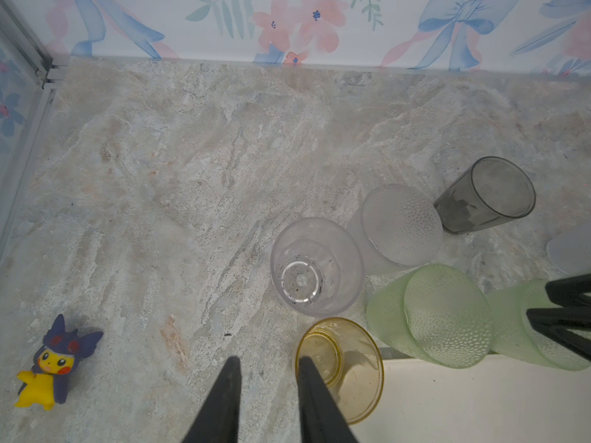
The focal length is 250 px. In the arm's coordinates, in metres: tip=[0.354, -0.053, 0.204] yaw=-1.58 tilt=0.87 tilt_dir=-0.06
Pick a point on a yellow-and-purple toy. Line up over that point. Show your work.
Yellow-and-purple toy: pixel (53, 364)
Spot straight below the gripper: (258, 349)
Gap right in the image: about -0.189 m
Gap up in the image: about -0.009 m
Image right, in the arm's axes = (cos(yaw), sin(yaw)) = (cos(-1.58), sin(-1.58)) = (-0.009, -1.000)
Image up, in the arm's axes = (-sin(yaw), cos(yaw)) = (1.000, -0.009)
Move = gap right * image right + gap up * image up = -0.189 * (-0.009, -1.000) + (-0.009) * (1.000, -0.009) = (-0.007, 0.189) m
Target = tip + move = (0.354, -0.053) + (-0.007, 0.189) = (0.347, 0.136) m
Distance to move = sqrt((-0.007)^2 + 0.189^2) = 0.189 m
Lined up before the move (within 0.02 m)? 0.189 >= 0.02, so no
